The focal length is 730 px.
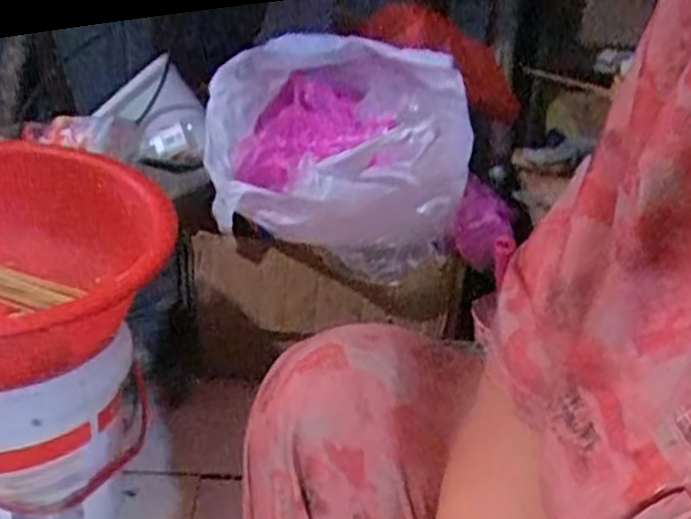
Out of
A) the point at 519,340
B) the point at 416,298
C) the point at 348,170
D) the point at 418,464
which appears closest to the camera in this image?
the point at 519,340

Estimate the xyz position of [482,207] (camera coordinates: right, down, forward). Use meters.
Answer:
(0.198, -0.075, 1.060)

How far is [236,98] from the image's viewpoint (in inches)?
44.10

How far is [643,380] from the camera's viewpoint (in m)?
0.204

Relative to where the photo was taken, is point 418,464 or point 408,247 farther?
point 408,247

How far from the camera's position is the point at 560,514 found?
21.2cm

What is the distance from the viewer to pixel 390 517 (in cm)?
32.5

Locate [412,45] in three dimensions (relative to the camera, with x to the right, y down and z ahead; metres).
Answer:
(0.104, -0.335, 1.147)

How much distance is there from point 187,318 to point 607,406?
941 millimetres

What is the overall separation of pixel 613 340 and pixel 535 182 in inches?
39.83

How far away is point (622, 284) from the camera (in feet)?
0.691

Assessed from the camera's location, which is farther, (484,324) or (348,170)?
(484,324)

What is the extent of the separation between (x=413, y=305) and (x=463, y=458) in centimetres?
78.9

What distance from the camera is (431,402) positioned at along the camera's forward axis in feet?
1.130

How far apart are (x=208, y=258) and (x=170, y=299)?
107 millimetres

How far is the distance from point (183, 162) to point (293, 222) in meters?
0.226

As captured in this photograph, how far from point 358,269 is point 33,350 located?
1.714ft

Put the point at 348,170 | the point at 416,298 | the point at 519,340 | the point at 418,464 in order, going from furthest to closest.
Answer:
the point at 416,298 > the point at 348,170 > the point at 418,464 > the point at 519,340

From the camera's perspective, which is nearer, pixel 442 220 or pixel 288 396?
pixel 288 396

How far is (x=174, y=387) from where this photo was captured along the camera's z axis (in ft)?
3.551

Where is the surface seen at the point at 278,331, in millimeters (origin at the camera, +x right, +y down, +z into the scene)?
(-104, 112, 1143)

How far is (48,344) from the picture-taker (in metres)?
0.634

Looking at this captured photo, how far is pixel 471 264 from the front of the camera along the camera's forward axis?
1.088 metres
